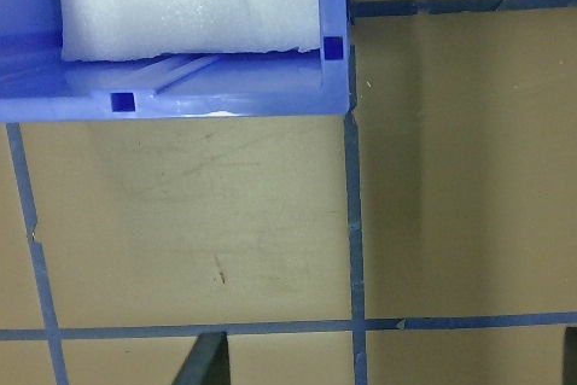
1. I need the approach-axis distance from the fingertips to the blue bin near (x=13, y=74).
0.156 meters
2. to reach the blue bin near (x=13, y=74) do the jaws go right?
no
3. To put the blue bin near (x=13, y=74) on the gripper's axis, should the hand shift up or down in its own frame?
up
